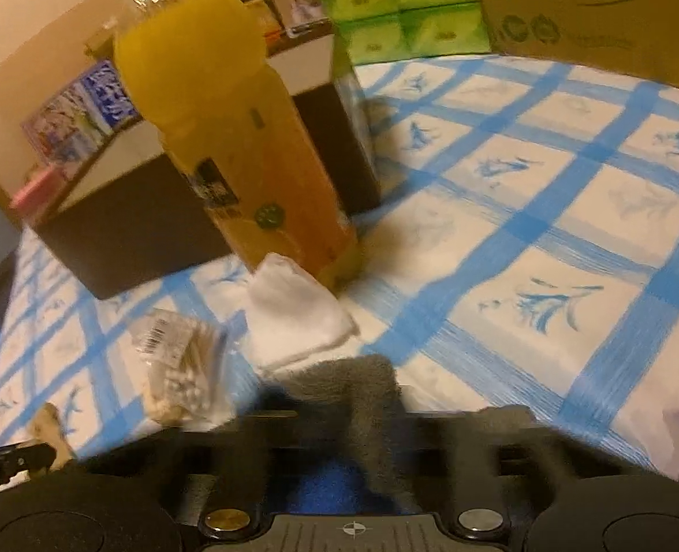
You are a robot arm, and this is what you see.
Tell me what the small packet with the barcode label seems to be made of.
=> The packet seems to be made of clear plastic.
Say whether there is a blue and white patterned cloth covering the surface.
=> Yes, a white cloth with blue stripes and plant designs covers the surface.
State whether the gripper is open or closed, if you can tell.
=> Can't tell, as that area is blurred
Check whether the spot at (198,291) lies at a greater depth than the juice bottle at (233,135). (Y/N)
=> Y
